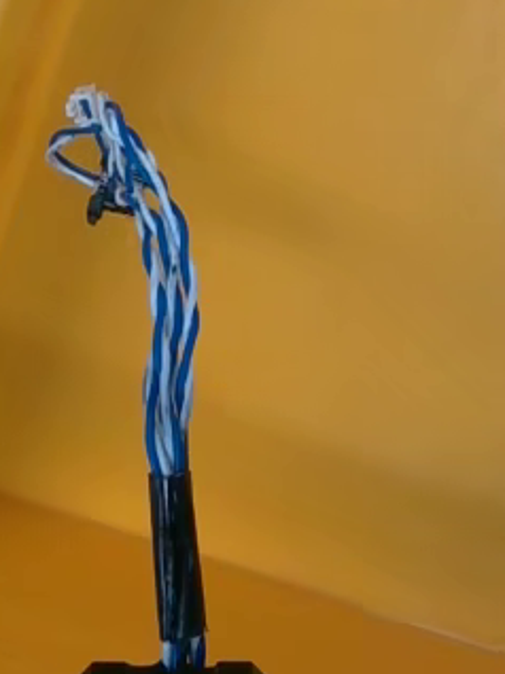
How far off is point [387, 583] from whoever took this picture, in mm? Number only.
270
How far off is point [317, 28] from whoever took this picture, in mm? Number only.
206
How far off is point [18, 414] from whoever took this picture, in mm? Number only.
240
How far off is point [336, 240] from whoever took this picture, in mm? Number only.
227
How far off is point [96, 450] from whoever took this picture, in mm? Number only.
246
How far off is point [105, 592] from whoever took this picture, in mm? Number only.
236
